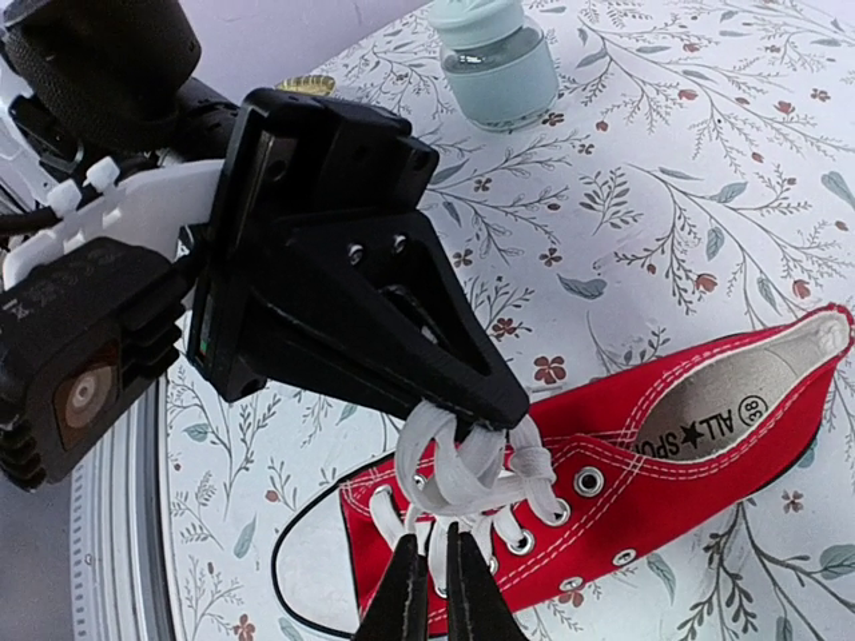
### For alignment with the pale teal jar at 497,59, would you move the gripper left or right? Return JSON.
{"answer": "right"}

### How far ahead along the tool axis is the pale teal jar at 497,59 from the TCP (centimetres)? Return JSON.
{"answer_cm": 25}

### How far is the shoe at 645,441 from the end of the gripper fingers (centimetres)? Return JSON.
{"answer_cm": 11}

